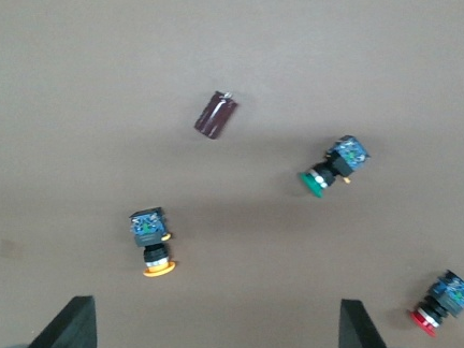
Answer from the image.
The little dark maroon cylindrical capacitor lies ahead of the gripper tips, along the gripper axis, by 326mm.
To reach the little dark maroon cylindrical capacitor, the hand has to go left.
